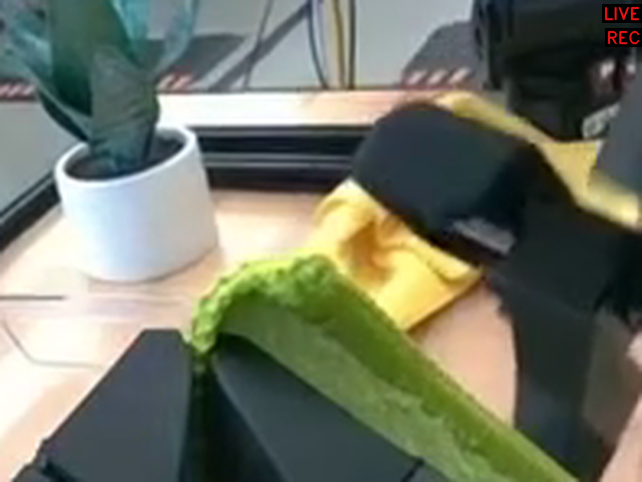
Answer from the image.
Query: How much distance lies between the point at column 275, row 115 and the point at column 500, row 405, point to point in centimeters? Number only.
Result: 41.4
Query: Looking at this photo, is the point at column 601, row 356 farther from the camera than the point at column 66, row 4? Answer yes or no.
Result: no
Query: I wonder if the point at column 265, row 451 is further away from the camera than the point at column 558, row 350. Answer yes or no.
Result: no
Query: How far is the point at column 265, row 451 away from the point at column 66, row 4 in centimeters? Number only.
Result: 55.6
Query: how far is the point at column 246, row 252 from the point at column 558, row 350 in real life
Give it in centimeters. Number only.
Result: 47.2
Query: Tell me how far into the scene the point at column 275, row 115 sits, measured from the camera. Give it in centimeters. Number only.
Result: 88.4
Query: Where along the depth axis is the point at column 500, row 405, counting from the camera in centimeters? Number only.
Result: 53.2
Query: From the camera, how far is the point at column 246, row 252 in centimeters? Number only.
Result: 70.3
